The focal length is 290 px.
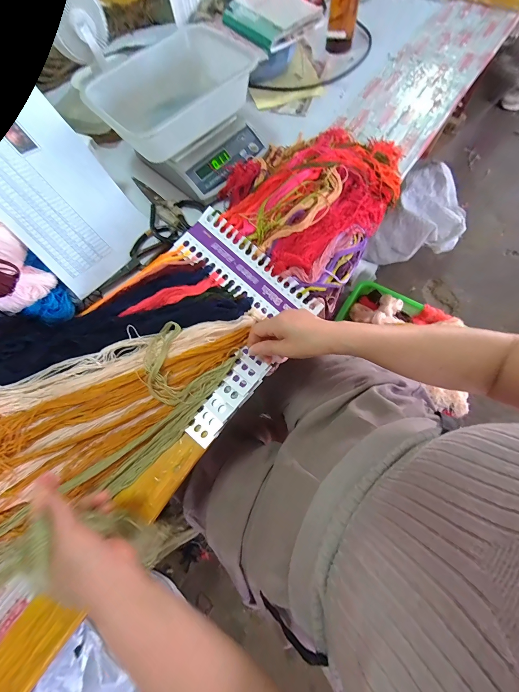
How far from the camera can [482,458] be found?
0.770 feet

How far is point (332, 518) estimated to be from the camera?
344 millimetres

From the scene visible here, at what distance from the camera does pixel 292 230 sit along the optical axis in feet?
1.581

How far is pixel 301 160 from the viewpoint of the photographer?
0.512 m

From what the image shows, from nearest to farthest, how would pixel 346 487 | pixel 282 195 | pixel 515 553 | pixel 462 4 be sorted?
pixel 515 553 → pixel 346 487 → pixel 282 195 → pixel 462 4

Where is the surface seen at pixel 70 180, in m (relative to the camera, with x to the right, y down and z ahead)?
(-0.324, -0.282, 0.489)

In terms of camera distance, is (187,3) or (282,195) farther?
(187,3)

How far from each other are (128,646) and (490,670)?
0.278 metres

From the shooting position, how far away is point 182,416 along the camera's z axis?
1.368ft

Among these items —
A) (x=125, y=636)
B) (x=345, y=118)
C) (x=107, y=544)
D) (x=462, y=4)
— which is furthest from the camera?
(x=462, y=4)

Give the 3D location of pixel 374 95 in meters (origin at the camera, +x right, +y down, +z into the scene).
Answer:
(0.260, -0.566, 0.644)

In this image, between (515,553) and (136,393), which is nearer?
(515,553)

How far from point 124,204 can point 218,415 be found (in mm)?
439

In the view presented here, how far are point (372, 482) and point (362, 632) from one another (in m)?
0.154

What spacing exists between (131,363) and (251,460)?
0.284m

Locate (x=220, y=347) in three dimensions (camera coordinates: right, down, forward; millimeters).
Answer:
(-57, 2, 417)

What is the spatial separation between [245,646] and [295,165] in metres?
1.186

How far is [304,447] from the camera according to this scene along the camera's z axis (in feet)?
1.528

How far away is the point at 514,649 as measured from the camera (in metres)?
0.144

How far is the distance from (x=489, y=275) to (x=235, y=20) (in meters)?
1.235

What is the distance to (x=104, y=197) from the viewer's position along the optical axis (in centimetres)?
52.2

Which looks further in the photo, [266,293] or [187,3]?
[187,3]

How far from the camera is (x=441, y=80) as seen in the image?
649 mm
